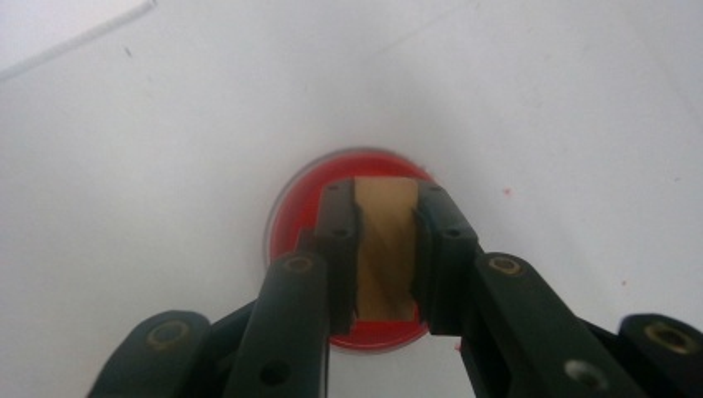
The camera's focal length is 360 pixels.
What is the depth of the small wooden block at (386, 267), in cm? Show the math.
True size ≈ 3.9 cm
Edges: (386, 176), (386, 320)
Size in the image = 320 - 176 = 144 px
Distance from the camera = focal length * true size / size in the image = 360 * 3.9 / 144 = 9.8 cm
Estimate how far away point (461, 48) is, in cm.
16.9
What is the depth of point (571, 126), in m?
0.17
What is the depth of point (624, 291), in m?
0.17
